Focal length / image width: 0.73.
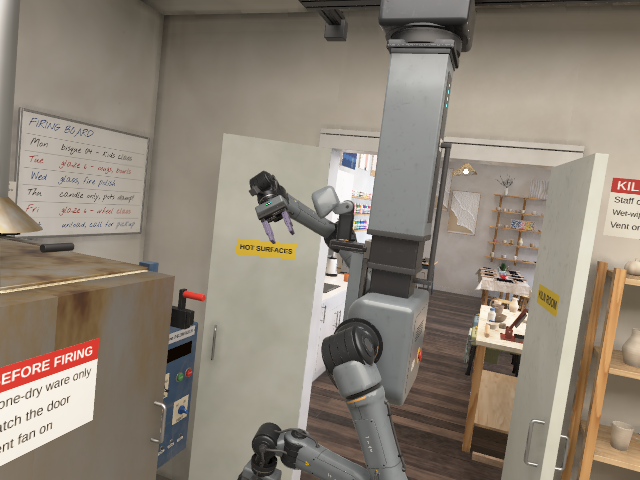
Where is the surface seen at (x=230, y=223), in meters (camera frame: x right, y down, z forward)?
(-0.440, -0.081, 2.320)

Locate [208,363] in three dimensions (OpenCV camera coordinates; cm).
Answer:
(-56.1, 62.2, 237.5)

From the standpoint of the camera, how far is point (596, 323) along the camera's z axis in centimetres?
203.1

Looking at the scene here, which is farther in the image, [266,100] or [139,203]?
[139,203]

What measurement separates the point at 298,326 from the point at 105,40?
5.844 feet

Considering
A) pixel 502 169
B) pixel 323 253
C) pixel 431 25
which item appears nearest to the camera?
pixel 431 25

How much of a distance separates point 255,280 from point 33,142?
46.79 inches

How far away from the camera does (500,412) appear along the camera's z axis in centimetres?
399.9

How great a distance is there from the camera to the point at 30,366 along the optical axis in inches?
40.94

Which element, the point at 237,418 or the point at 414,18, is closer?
the point at 414,18

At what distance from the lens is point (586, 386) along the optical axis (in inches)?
83.17

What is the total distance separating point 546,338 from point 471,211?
9.536m

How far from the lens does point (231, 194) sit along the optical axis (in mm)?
2306

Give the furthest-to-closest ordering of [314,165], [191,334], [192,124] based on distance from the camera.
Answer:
[192,124] > [314,165] > [191,334]

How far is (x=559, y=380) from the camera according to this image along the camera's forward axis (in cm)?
160.7

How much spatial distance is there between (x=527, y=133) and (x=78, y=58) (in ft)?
7.104

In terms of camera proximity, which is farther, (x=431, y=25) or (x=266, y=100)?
(x=266, y=100)

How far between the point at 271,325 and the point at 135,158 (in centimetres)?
126.6

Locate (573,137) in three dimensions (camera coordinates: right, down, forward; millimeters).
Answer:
(1122, -454, 2089)

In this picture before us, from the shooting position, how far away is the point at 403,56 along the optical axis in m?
1.216

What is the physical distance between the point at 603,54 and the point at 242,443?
2507mm

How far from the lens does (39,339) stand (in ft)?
3.452

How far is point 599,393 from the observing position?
1.772 meters
